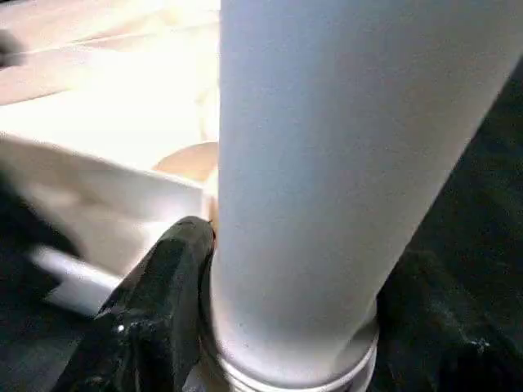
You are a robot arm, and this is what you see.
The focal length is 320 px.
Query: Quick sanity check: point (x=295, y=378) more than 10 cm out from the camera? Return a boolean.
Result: false
